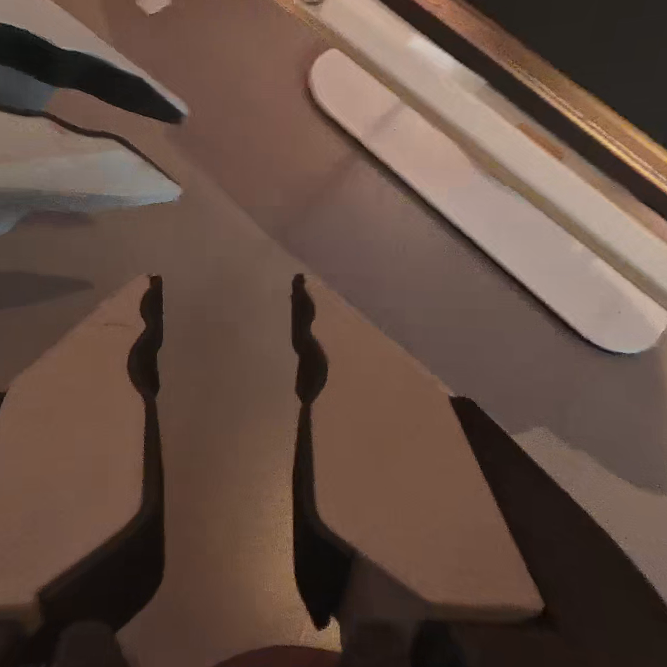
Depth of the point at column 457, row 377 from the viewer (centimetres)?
26.8 centimetres

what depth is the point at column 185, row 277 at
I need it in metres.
0.241 metres

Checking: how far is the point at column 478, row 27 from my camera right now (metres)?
0.204 metres

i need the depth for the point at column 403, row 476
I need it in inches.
3.2 inches

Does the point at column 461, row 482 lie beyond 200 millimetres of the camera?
no

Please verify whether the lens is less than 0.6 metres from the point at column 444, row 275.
yes

